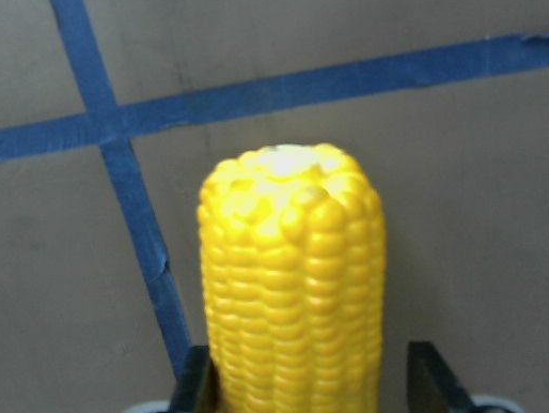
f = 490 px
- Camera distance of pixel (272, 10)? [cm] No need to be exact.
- 13 cm
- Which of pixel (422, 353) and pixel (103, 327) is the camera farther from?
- Pixel (103, 327)
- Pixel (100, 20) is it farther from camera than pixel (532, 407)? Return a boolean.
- False
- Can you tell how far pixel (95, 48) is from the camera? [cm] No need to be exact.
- 14 cm
